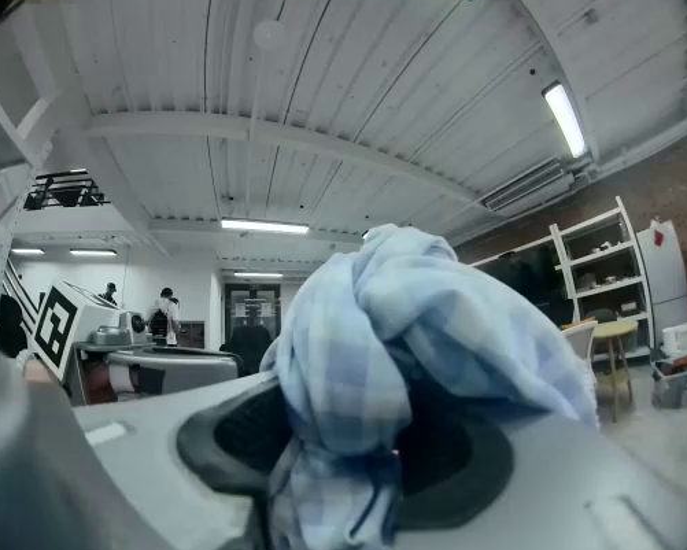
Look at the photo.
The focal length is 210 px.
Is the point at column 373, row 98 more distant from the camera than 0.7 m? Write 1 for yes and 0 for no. 1
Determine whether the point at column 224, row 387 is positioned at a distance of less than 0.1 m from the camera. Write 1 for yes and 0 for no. 1
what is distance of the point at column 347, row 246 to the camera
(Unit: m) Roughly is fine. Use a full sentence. The camera sees the point at column 347, row 246 at a depth of 5.1 m.
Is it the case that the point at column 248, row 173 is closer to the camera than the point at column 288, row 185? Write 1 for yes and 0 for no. 1
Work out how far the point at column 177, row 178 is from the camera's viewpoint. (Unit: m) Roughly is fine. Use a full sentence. The camera is separated from the point at column 177, row 178 by 2.2 m.
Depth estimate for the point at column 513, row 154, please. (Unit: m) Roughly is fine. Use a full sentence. The point at column 513, row 154 appears at a camera distance of 2.2 m.
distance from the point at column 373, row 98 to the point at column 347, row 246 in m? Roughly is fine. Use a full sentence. The point at column 347, row 246 lies at a distance from the point at column 373, row 98 of about 3.6 m.
